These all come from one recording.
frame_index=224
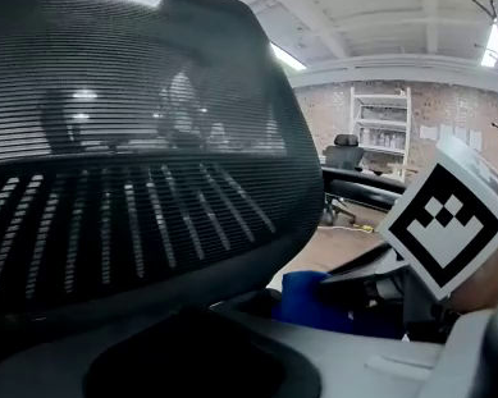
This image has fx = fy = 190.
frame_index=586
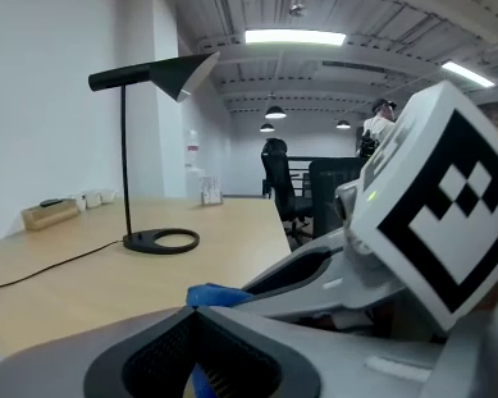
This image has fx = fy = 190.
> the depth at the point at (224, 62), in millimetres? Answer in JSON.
{"result_mm": 3143}
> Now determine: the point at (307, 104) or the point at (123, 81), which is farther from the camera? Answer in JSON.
{"result": "point at (307, 104)"}
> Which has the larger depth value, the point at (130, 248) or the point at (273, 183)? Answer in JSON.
{"result": "point at (273, 183)"}
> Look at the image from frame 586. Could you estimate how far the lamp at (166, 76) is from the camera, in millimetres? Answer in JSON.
{"result_mm": 370}
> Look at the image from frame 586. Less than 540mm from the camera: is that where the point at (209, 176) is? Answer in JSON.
{"result": false}
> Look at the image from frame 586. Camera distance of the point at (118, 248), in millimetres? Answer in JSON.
{"result_mm": 412}
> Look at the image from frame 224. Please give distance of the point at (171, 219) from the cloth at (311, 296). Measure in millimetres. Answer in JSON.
{"result_mm": 184}
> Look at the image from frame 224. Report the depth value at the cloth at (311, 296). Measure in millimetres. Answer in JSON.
{"result_mm": 219}
